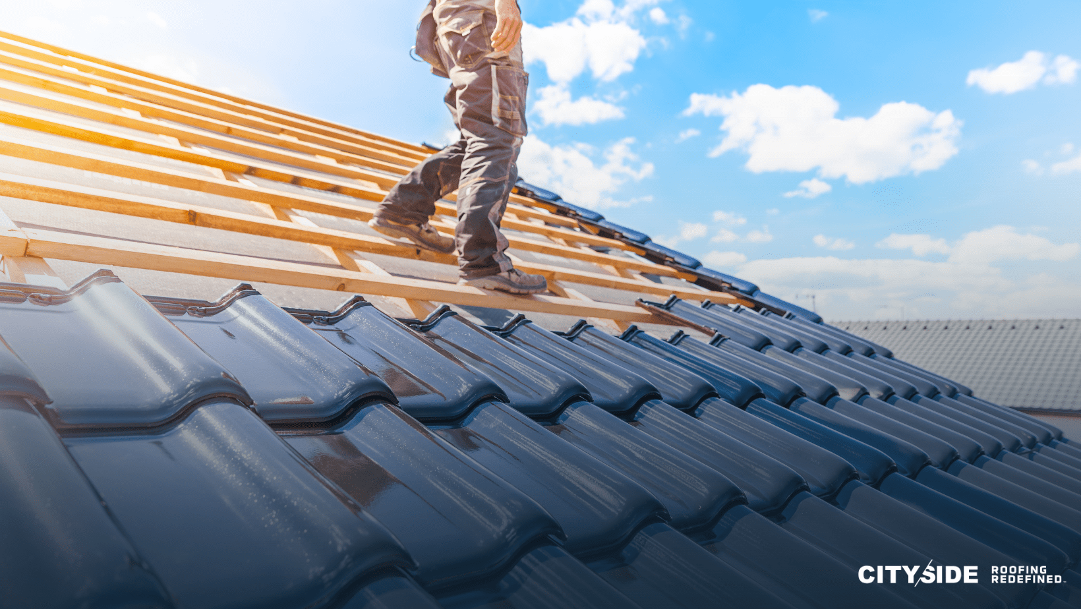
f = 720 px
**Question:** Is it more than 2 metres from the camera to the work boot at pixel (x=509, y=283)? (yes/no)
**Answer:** yes

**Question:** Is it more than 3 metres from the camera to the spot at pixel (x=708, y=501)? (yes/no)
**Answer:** no

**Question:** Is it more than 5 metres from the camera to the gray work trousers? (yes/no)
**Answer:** no

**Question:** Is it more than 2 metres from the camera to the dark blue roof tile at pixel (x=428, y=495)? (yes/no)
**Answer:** no

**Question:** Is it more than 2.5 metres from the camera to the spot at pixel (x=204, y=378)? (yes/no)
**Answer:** no

